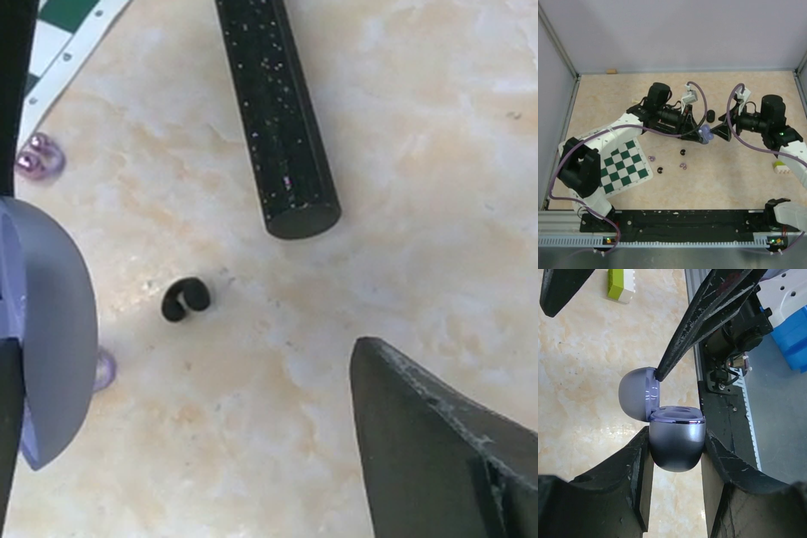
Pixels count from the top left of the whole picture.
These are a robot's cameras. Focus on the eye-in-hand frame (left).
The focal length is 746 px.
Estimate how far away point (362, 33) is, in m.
0.436
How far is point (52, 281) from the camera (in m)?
0.147
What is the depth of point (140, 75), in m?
0.463
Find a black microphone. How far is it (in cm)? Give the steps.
Position in the image: (267, 59)
Edge pixels: (228, 69), (296, 52)
Size in pixels = √((296 − 228)² + (69 − 52)²) = 70 px
True size ≈ 3.8 cm
Depth = focal length × true size / size in pixels = 746 × 3.8 / 70 = 40.5 cm
